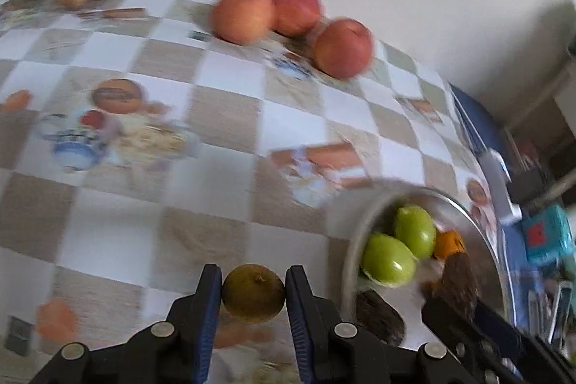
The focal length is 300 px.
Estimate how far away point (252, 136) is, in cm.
25.8
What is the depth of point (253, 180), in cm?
24.2
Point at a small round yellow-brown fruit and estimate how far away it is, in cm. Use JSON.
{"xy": [254, 292], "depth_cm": 10.9}
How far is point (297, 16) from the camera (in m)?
0.33
